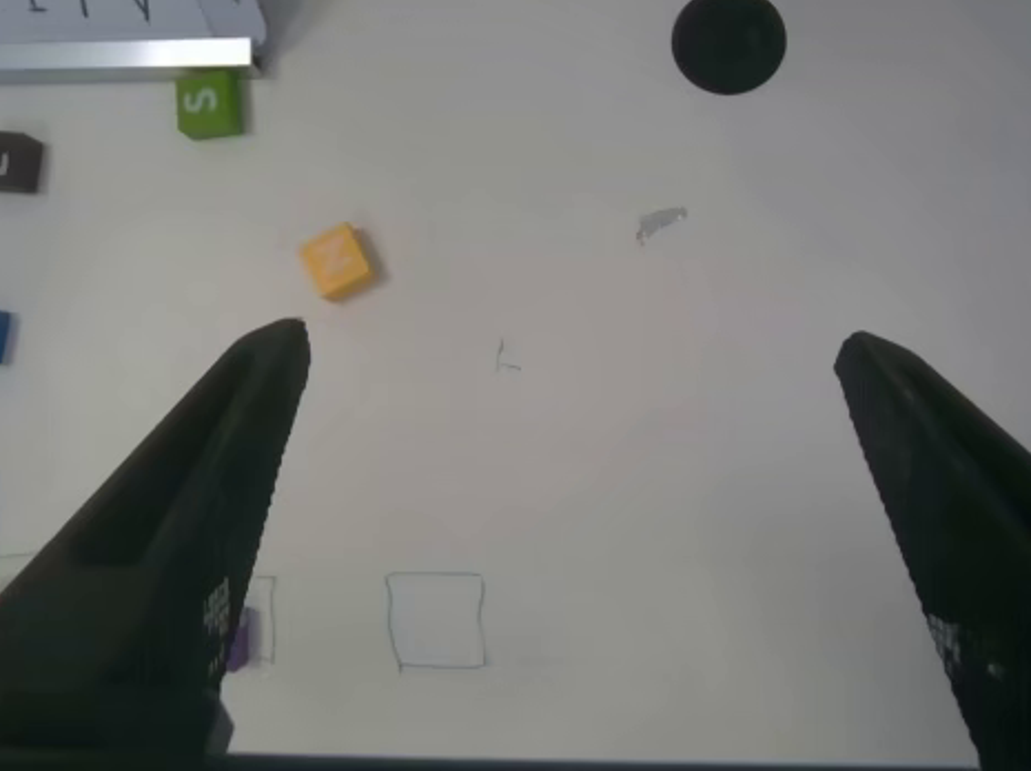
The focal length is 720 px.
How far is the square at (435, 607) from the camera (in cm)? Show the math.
True span ≈ 4.8 cm
Endpoints: (435, 572), (435, 667)
Span in pixels = 667 − 572 = 95 px
Distance = focal length × true span ÷ span in pixels = 720 × 4.8 ÷ 95 = 36.4 cm
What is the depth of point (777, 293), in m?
0.365
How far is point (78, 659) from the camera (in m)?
0.066
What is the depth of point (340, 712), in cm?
36.6
